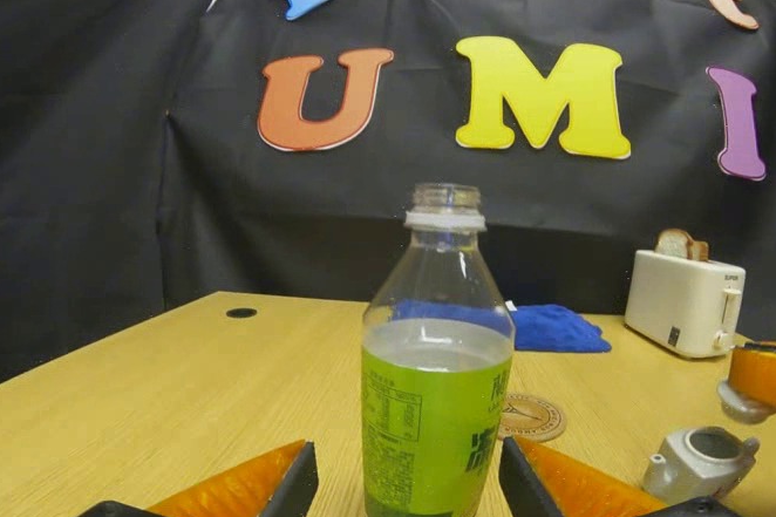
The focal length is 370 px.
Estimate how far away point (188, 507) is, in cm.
8.3
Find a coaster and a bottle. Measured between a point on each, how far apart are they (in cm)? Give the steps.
Coaster: pixel (532, 419), depth ~ 28.6 cm
Bottle: pixel (438, 327), depth ~ 11.1 cm
Offset in the image plane ~ 14.3 cm
Depth offset = 28.6 - 11.1 = 17.5 cm
Total distance = sqrt(offset in the image plane**2 + depth offset**2) = sqrt(14.3**2 + 17.5**2) = 22.6 cm
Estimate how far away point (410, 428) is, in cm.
11.5
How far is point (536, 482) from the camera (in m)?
0.11
